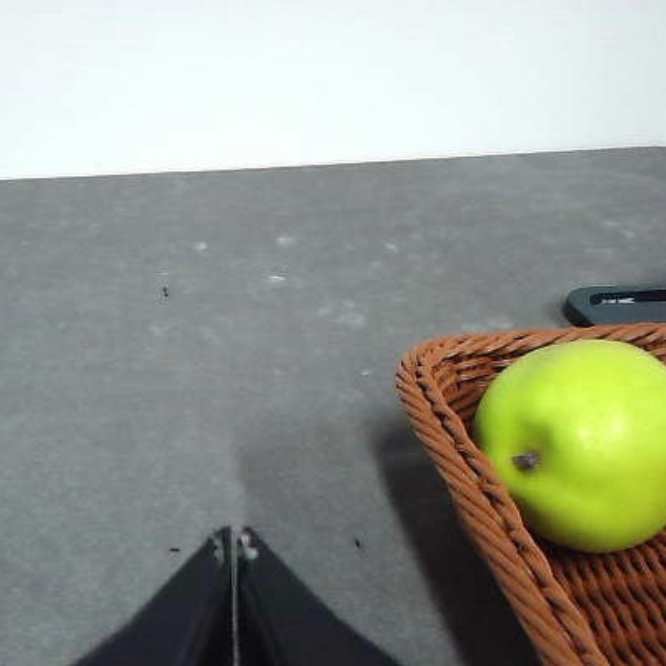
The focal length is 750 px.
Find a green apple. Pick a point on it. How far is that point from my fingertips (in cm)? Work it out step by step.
Where the fingertips would meet: at (233, 553), depth ~ 13.3 cm
Green apple: at (585, 425), depth ~ 23.8 cm
Ahead = object depth - fingertip depth = 23.8 - 13.3 = 10.5 cm
Right of the fingertips ~ 11.0 cm
Down from the fingertips ~ -1.9 cm
Distance = sqrt(ahead**2 + right**2 + down**2) = sqrt(10.5**2 + 11.0**2 + (-1.9)**2) = 15.3 cm
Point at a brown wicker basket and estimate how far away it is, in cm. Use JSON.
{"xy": [648, 623], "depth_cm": 25.0}
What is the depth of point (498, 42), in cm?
71.2
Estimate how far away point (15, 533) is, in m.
0.31
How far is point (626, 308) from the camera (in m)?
0.47
